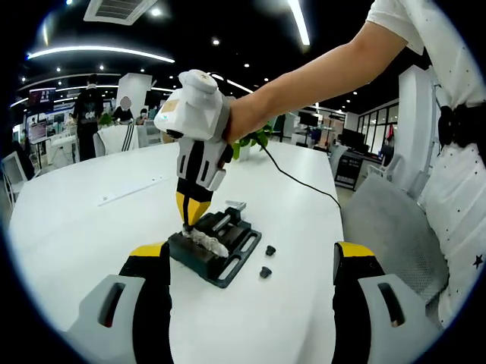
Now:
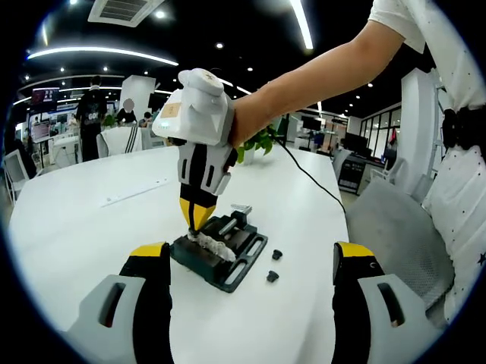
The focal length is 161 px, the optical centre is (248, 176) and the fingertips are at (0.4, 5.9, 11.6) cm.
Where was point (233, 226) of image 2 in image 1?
[227, 222]
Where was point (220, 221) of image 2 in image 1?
[214, 217]
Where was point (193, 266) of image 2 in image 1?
[187, 262]
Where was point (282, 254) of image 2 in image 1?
[275, 250]
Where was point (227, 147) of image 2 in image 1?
[221, 143]
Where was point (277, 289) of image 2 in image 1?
[270, 285]
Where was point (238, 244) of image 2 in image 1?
[231, 240]
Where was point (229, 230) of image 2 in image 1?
[223, 227]
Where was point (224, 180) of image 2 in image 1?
[218, 175]
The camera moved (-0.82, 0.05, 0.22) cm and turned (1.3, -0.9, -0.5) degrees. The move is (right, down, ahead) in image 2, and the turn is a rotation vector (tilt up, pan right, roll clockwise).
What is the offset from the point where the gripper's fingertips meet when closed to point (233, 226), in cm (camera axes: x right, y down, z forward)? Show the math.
Match in image 1: (227, 222)
Lens distortion: small
With the camera's turn undone = (227, 222) rotated by (-1.3, 0.9, 0.5) degrees = (229, 226)
Shift in x = 229 - 233 = -4 px, too small to triangulate
Depth by eye ≈ 29.9 cm
Right of the camera ≈ -2.8 cm
Down from the camera ≈ 9.6 cm
From the fingertips = (right, down, depth) - fingertips = (-2.8, 9.6, 29.9) - (0.4, 5.9, 11.6) = (-3.2, 3.7, 18.3) cm
Would closing now pinch that exact spot? no
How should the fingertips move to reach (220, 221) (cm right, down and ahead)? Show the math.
Match in image 1: (214, 217)
Lens distortion: small
With the camera's turn undone = (214, 217) rotated by (-1.3, 0.9, 0.5) degrees = (216, 220)
Shift in x = 216 - 220 = -4 px, too small to triangulate
Depth by eye ≈ 32.0 cm
Right of the camera ≈ -5.7 cm
Down from the camera ≈ 9.2 cm
From the fingertips = (right, down, depth) - fingertips = (-5.7, 9.2, 32.0) - (0.4, 5.9, 11.6) = (-6.1, 3.3, 20.4) cm
Would closing now pinch that exact spot? no
